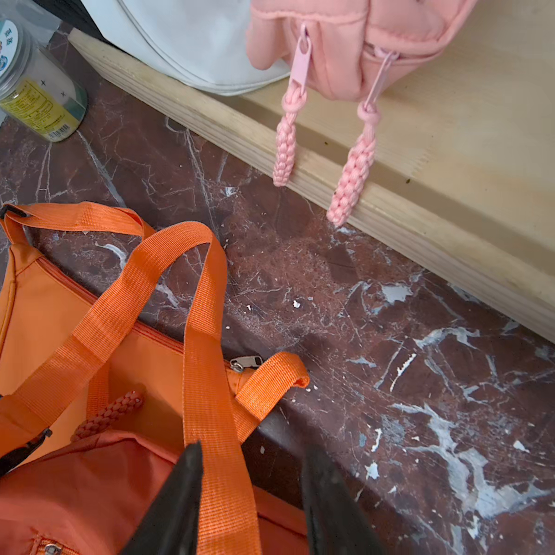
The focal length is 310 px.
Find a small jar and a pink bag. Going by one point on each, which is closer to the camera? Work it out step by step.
Small jar: at (15, 76), depth ≈ 31.5 cm
Pink bag: at (351, 45), depth ≈ 14.7 cm
Compare the depths: 14.7 < 31.5
Closer: pink bag
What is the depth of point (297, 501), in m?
0.24
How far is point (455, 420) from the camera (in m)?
0.22
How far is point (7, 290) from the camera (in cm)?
33.8
